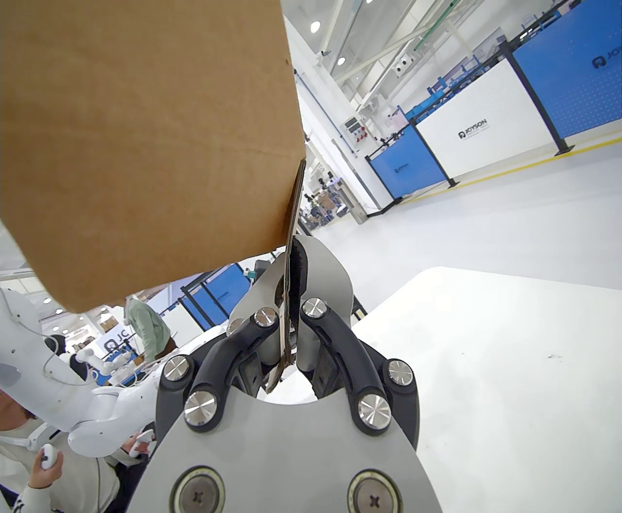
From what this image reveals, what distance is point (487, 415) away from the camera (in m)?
0.257

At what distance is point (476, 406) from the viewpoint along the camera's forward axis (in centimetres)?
27.3

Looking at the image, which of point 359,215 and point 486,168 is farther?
point 359,215

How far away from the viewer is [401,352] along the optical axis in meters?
0.439

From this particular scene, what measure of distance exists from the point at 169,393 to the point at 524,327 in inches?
18.10

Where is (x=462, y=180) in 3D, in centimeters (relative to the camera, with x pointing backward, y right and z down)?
(-315.5, 238.5, -95.7)

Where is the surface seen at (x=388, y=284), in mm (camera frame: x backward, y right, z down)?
(-2153, 863, 348)

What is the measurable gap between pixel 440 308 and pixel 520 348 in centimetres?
17.7

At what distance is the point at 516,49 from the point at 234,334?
3.252 m

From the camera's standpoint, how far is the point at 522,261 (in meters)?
1.318

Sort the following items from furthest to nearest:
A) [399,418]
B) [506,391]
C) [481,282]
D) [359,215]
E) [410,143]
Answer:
[359,215] > [410,143] > [481,282] > [506,391] > [399,418]

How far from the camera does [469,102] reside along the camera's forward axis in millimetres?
2440

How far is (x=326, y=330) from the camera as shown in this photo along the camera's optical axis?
0.078m

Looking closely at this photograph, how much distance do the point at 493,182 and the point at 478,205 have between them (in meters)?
0.503

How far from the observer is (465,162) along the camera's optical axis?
2923mm

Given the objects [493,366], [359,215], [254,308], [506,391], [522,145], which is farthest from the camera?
[359,215]

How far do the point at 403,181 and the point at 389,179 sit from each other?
0.282m

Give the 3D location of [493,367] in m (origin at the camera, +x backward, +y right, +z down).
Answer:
(-0.299, 0.278, 0.168)

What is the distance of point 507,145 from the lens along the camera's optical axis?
7.864ft

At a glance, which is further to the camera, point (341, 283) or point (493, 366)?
point (493, 366)

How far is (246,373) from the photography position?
0.078 metres

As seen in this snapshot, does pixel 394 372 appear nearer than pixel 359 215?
Yes

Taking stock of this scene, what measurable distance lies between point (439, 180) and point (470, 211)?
140.4 centimetres
